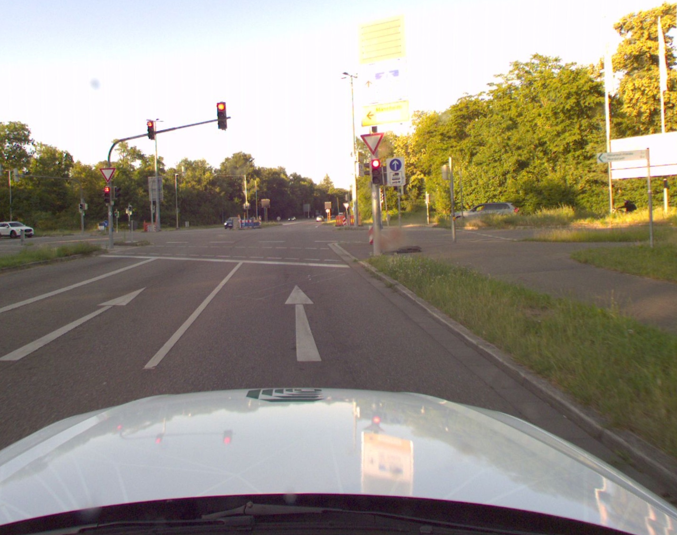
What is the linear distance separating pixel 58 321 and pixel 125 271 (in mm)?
6003

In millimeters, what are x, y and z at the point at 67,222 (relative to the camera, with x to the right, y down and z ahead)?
(-43015, -6779, 67280)

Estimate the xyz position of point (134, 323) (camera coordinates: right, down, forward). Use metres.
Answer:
(-2.93, 0.79, 6.33)

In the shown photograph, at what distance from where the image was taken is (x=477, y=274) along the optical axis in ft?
31.3

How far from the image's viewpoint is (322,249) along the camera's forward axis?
714 inches

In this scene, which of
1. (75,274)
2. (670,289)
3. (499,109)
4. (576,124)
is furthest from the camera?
(499,109)

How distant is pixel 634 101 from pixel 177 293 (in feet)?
159

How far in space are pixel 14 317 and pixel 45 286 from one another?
349 cm

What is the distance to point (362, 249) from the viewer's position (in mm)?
17930

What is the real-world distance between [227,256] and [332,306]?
938 cm

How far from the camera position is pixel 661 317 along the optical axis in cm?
642

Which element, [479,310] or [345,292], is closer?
[479,310]

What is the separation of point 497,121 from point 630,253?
42994 millimetres

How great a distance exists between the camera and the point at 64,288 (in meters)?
9.11

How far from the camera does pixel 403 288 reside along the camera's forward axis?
8.91m

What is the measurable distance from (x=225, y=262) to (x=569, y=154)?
50240 mm

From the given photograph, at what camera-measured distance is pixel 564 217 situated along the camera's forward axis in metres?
28.3

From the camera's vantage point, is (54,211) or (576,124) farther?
(54,211)

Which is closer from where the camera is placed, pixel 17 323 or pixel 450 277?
pixel 17 323

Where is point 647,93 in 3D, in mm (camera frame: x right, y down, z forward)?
(27500, -15721, 44257)

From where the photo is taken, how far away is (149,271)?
39.6 feet

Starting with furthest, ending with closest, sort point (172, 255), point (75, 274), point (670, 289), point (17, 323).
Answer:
point (172, 255) > point (75, 274) > point (670, 289) > point (17, 323)

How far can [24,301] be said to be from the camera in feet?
25.5
